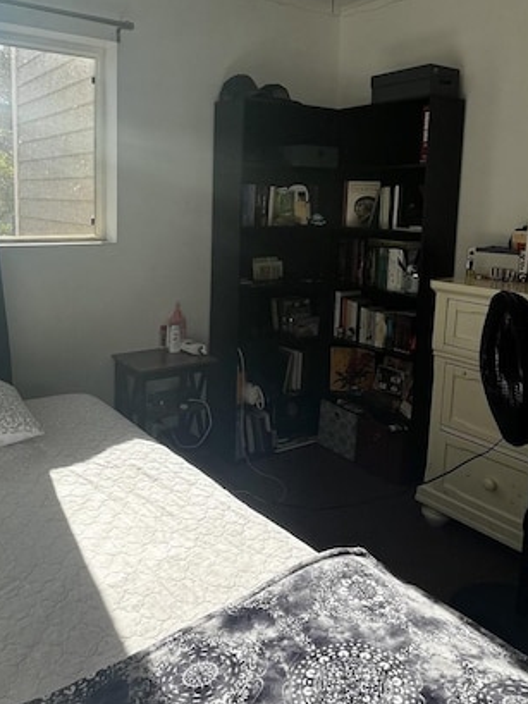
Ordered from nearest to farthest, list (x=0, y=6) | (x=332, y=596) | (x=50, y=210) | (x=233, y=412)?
(x=332, y=596) < (x=0, y=6) < (x=50, y=210) < (x=233, y=412)

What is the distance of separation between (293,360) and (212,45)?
173 cm

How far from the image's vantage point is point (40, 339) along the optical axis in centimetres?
264

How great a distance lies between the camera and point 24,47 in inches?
94.6

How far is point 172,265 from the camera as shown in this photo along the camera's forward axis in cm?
299

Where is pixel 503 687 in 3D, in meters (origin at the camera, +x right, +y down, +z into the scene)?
(0.39, 0.55, 1.11)

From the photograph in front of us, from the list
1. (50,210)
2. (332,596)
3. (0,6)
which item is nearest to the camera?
(332,596)

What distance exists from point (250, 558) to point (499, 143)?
2247mm

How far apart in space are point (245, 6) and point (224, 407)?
2.07 metres

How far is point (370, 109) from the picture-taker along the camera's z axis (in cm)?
310

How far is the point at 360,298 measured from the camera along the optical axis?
3396mm

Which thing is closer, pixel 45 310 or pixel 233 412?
pixel 45 310

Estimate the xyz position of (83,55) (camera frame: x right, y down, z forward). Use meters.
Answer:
(-0.84, -1.37, 2.56)

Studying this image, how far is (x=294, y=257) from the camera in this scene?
3464mm

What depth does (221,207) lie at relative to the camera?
303cm

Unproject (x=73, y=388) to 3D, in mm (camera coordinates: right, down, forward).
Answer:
(-915, 154, 2793)

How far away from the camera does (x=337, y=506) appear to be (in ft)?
9.41

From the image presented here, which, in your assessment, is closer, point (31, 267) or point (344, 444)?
point (31, 267)

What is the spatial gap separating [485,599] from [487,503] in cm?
45

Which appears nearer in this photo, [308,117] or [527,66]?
[527,66]

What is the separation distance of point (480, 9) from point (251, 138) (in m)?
1.21

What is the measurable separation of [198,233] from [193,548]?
1.91 meters

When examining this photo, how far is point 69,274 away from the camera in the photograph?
8.74 feet
